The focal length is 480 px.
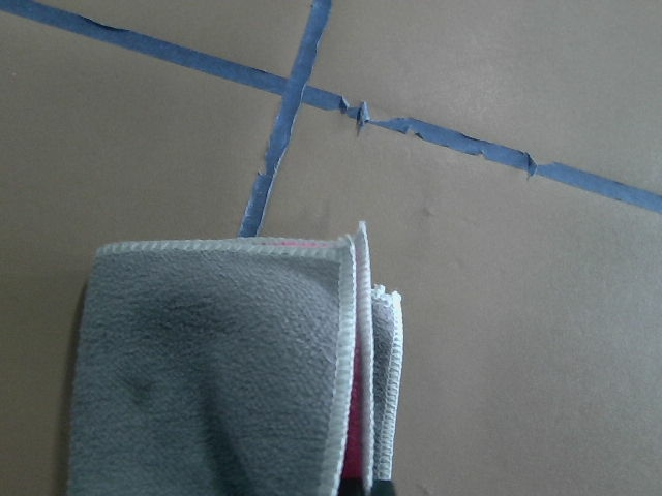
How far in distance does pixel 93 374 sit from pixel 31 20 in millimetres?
179

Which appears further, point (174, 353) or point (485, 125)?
point (485, 125)

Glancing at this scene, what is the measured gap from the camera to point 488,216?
0.798 ft

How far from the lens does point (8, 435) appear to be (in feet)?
0.64

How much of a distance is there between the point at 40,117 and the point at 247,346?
0.15 m

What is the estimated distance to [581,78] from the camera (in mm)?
267

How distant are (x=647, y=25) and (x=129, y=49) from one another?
0.952 ft

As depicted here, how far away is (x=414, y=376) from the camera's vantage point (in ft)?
0.73

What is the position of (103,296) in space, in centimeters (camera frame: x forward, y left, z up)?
(19.6, 9.2, -1.8)

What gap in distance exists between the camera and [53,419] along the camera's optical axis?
199 millimetres

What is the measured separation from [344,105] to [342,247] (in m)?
0.10

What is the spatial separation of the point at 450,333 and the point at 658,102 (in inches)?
7.15

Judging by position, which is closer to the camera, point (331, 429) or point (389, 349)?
point (331, 429)

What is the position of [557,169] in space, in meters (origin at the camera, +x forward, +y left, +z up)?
(0.253, -0.119, 0.043)

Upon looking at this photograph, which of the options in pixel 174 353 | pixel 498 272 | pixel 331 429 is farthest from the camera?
pixel 498 272

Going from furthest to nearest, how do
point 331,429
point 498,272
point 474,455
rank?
point 498,272 → point 474,455 → point 331,429

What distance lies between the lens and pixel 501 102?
258mm

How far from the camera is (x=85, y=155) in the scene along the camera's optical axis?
0.741 ft

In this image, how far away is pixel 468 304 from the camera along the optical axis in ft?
0.76

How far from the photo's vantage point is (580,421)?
22.7cm

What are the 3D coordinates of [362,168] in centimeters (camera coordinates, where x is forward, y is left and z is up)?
(24.1, -1.6, 4.1)

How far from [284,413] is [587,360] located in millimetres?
157

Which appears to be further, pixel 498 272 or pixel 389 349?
pixel 498 272
